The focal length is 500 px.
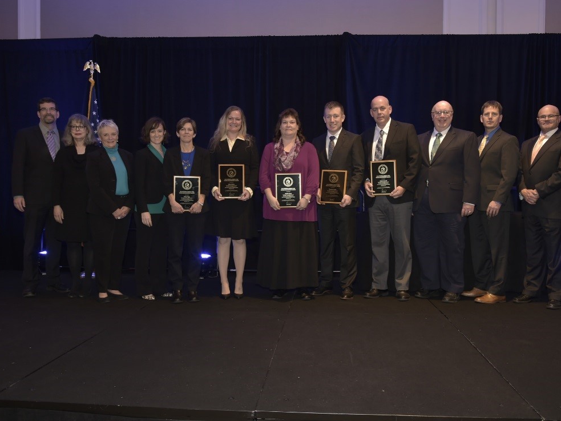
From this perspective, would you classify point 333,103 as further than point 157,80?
No

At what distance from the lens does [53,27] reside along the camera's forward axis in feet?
22.8

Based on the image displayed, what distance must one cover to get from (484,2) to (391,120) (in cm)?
304

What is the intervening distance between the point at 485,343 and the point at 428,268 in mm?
1376

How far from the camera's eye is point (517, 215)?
4.91 m

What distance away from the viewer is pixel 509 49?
6.10 metres

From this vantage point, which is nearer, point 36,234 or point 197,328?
point 197,328

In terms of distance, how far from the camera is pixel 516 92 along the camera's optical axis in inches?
241

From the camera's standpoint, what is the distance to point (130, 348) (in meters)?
3.17

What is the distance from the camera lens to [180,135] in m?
4.37

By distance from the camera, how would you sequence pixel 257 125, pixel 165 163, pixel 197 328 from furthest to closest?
pixel 257 125, pixel 165 163, pixel 197 328

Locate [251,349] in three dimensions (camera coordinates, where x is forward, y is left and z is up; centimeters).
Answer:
(312, 18, -86)

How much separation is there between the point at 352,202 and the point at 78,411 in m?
2.83

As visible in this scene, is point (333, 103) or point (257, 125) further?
point (257, 125)

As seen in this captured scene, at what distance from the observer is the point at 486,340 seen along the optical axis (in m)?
3.28

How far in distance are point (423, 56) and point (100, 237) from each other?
439cm

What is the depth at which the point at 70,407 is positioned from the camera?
236cm

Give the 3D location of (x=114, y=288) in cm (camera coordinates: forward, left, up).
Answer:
(465, 153, -71)

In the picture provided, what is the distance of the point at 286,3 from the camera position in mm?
6699

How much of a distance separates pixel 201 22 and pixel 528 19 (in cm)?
424

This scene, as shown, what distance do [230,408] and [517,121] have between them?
5339mm

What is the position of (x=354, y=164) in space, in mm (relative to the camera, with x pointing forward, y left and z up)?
(4474, -660, 409)

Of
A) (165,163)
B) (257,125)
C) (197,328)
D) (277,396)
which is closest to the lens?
(277,396)
